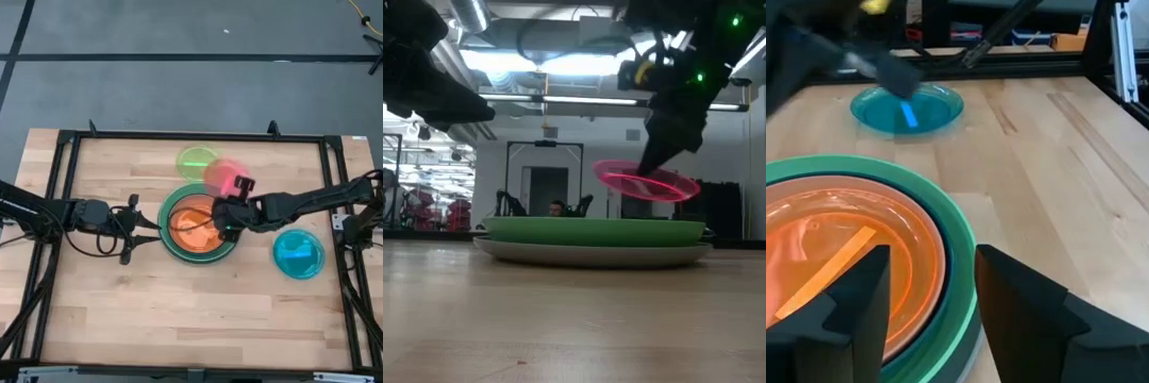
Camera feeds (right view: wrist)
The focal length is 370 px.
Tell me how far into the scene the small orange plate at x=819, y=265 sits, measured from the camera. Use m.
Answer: 0.257 metres
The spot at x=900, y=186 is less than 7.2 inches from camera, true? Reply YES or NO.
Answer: NO
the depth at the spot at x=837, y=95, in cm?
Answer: 53.7 centimetres
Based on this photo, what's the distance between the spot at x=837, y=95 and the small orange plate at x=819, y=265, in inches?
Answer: 13.9 inches
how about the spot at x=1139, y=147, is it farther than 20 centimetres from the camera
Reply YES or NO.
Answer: YES
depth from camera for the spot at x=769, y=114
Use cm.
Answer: 24.8 centimetres
